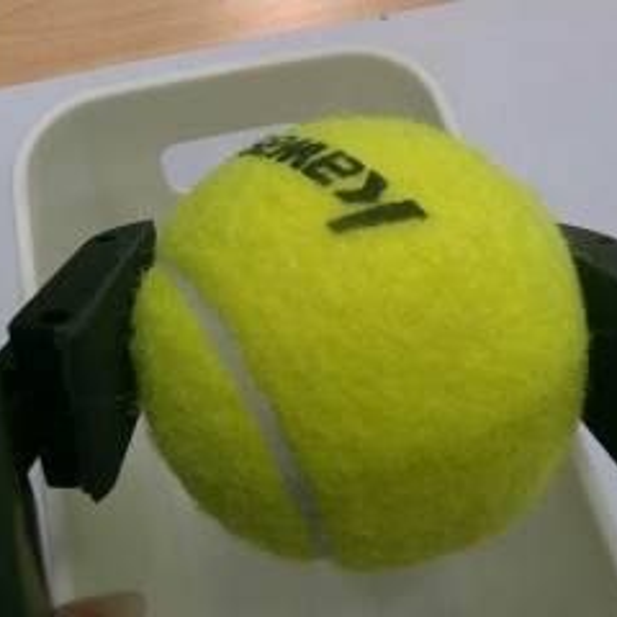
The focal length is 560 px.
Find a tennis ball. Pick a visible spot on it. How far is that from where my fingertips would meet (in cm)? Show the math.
Where the fingertips would meet: pixel (335, 284), depth ≈ 10.8 cm
Tennis ball: pixel (358, 345), depth ≈ 6.8 cm
Forward = object depth - fingertip depth = 6.8 - 10.8 = -4.0 cm
Right of the fingertips ≈ 0.1 cm
Down from the fingertips ≈ 0.9 cm
Distance = sqrt(forward^2 + right^2 + down^2) = sqrt((-4.0)^2 + 0.1^2 + 0.9^2) = 4.1 cm
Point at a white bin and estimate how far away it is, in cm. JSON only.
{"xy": [206, 572], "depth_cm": 17.5}
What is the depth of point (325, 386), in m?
0.07
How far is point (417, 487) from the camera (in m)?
0.07
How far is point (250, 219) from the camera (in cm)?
7.7
